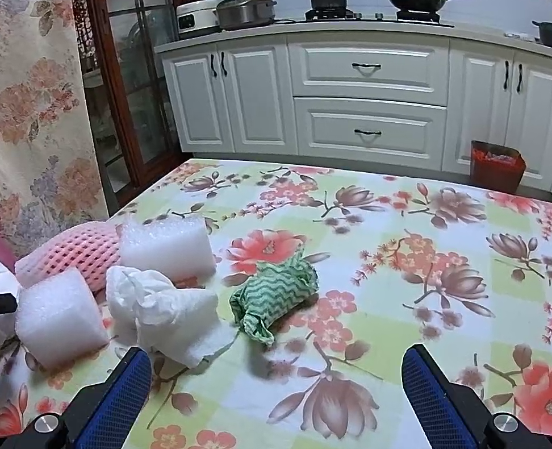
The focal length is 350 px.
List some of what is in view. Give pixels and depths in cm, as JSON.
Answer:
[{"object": "crumpled white tissue", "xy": [161, 307], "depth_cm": 22.0}, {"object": "green wavy cloth", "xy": [275, 292], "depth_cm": 25.4}, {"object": "floral tablecloth table", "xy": [447, 337], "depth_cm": 23.3}, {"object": "small red bin", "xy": [498, 162], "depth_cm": 121.7}]

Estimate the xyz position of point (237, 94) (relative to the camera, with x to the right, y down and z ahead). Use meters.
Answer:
(-0.201, -0.694, 1.766)

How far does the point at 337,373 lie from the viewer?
0.222m

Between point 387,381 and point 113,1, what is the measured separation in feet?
7.354

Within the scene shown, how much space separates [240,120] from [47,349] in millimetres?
1750

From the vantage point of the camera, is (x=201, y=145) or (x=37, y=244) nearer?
(x=37, y=244)

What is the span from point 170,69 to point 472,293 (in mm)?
1984

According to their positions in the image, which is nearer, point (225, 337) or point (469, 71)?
point (225, 337)

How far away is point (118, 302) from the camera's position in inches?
10.11

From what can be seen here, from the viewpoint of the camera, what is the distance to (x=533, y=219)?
1.127 feet

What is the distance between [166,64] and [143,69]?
0.268m

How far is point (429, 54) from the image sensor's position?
1295 millimetres

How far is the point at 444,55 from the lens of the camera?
126.4 centimetres

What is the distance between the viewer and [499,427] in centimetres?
6.0

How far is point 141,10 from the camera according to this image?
70.28 inches

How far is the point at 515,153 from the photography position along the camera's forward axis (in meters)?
1.282

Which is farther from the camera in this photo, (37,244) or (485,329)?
(37,244)

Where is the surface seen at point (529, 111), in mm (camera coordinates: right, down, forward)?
(1115, -538, 1205)
